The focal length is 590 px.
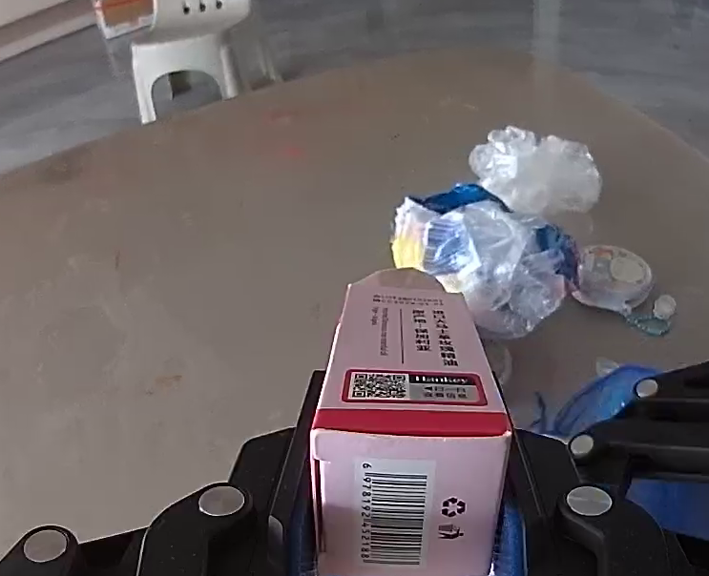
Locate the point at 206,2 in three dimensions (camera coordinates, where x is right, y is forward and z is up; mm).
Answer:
(-395, 1361, 730)

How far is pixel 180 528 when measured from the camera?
0.074 meters

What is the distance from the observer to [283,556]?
74mm

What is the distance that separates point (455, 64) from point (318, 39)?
1369 millimetres

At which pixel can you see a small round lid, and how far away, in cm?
[616, 273], 35.1 cm

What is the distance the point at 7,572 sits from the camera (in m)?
0.063

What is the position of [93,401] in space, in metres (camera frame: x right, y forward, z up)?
(-0.158, 0.328, -0.070)

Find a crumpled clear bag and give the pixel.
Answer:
[535,168]

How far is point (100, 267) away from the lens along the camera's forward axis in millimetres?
421

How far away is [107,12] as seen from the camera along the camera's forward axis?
209.1 cm

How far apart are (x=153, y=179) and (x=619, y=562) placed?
19.94 inches

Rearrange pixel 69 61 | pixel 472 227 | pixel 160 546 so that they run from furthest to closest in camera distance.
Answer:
pixel 69 61
pixel 472 227
pixel 160 546

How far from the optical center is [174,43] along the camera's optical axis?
123.8 centimetres

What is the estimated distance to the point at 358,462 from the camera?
8.4cm

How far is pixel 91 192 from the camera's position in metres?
0.503

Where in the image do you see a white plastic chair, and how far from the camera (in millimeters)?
[197,25], 1328 millimeters

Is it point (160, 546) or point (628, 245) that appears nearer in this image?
point (160, 546)

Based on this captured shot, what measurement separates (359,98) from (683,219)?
0.337 meters

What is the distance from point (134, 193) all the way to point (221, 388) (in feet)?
0.810

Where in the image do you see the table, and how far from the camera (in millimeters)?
(63, 301), 397 millimeters

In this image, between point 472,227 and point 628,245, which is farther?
point 628,245
